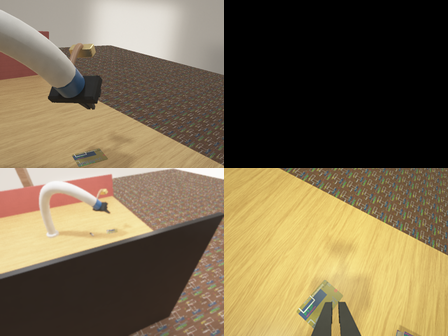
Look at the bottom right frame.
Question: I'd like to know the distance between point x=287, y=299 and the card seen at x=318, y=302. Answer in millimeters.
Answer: 61 millimeters

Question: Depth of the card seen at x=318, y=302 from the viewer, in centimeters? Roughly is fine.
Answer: 26 centimeters

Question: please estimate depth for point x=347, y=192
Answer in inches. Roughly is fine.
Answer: 55 inches

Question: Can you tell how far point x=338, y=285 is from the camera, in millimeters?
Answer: 282 millimeters

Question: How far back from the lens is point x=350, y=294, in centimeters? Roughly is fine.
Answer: 28 centimeters

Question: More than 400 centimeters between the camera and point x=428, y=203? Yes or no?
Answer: no

